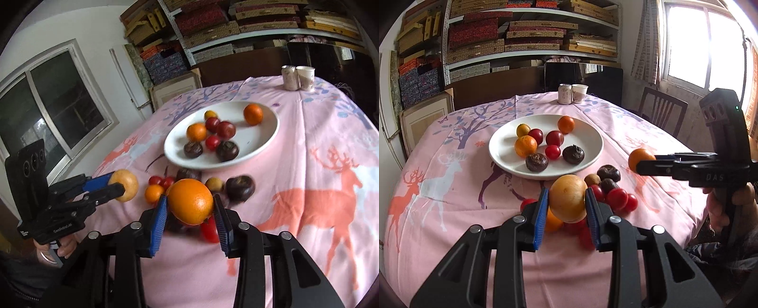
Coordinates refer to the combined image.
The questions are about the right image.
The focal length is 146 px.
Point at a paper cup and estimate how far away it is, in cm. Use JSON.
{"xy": [579, 93], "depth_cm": 61.7}
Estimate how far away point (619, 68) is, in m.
1.410
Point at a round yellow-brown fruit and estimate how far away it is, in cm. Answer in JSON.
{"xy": [567, 198], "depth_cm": 10.9}
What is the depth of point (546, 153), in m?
0.292
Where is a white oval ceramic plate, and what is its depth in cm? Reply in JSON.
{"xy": [592, 138], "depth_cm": 34.9}
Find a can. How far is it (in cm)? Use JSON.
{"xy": [565, 94], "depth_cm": 60.8}
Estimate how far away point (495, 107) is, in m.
0.591
